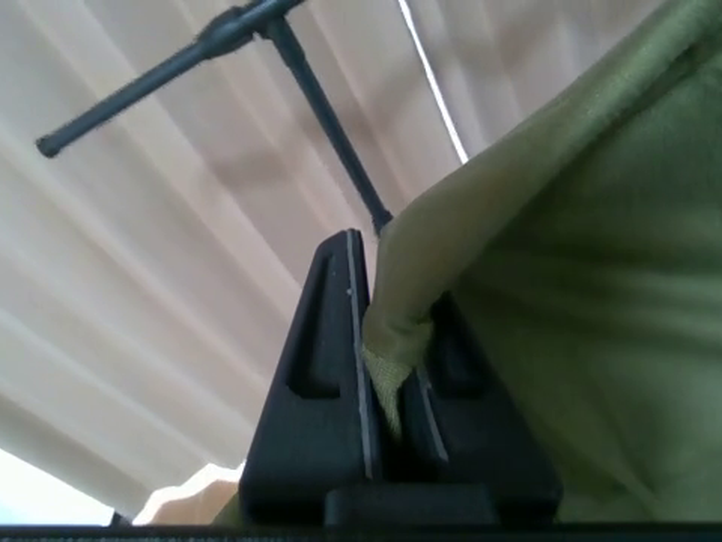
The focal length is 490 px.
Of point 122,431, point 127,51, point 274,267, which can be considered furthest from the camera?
point 122,431

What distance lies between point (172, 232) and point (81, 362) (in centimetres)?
42.1

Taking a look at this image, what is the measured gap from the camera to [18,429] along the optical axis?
1.148m

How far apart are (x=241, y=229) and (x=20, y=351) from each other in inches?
22.99

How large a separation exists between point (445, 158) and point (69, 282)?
70.4cm

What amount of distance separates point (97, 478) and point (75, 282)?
748mm

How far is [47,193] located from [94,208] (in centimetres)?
7.2

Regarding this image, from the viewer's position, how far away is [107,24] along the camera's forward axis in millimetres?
597

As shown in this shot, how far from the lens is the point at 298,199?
0.793 m

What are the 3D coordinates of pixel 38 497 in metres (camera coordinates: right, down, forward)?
(-0.913, 0.641, 1.313)

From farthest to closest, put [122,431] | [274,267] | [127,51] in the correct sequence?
[122,431] > [274,267] > [127,51]

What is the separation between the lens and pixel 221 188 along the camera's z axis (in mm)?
771

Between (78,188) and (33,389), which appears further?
(33,389)

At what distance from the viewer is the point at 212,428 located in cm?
119.7

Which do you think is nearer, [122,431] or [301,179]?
[301,179]

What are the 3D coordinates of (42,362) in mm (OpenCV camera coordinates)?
(-683, 195, 999)

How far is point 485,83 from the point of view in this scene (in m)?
0.697

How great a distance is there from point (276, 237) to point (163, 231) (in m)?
0.192

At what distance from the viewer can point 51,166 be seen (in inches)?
28.34

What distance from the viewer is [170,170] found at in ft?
2.426

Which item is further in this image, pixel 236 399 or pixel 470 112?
pixel 236 399

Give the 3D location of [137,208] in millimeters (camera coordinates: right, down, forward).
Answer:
(-370, -104, 782)

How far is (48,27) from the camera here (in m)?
0.592
